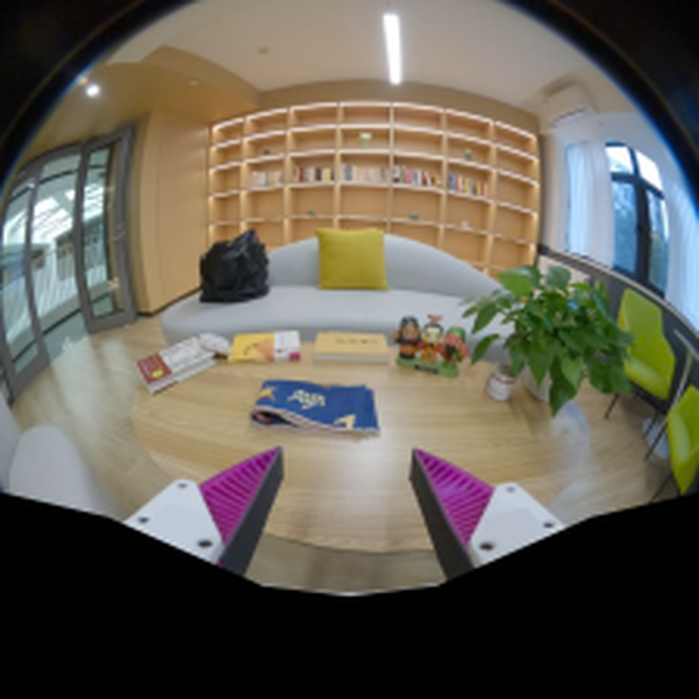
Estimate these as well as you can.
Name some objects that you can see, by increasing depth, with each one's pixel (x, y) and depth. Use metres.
- book: [279, 404], 0.516 m
- book: [163, 369], 0.578 m
- colorful figurine toy: [429, 347], 0.702 m
- book: [329, 347], 0.746 m
- book: [276, 344], 0.763 m
- black bag: [235, 269], 1.216 m
- yellow pillow: [347, 260], 1.518 m
- grey sofa: [422, 279], 1.616 m
- wooden bookshelf: [466, 185], 2.451 m

